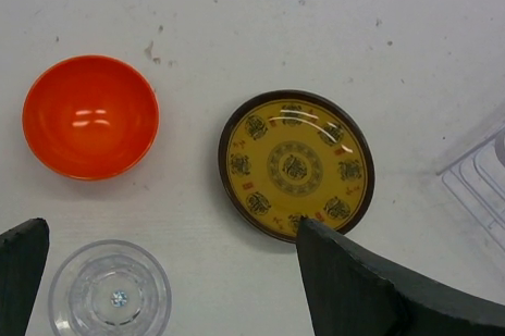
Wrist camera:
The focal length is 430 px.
How far in front of the tool tip does the dish rack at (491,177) sit along the gripper's axis, ignoring sideways offset? In cm, please. Answer in JSON.
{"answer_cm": 21.1}
Which way is the olive-yellow patterned plate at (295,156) from the fingertips, left or right, and how far? In cm, please. Answer in JSON. Positive means left.
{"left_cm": -10.9}
If the hand keeps moving straight where it points, how far until the fingertips are level with the orange bowl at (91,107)? In cm, please. Answer in JSON.
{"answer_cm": 22.4}
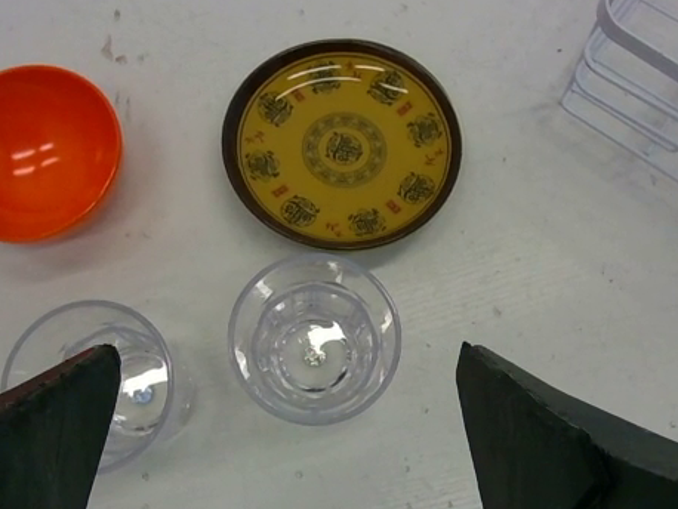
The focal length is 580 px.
How far in front of the tool tip does the orange bowl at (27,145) sit along the gripper's axis, ignoring sideways offset? In cm, please. Answer in JSON.
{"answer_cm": 23.1}
Which way is the orange bowl from the fingertips, left or right, and how far? In cm, please. Answer in JSON. Count left as positive.
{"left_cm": 17.2}
If the hand keeps moving straight where it points, how far until the fingertips are level with the olive-yellow patterned plate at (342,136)? In cm, please. Answer in JSON.
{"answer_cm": 24.7}
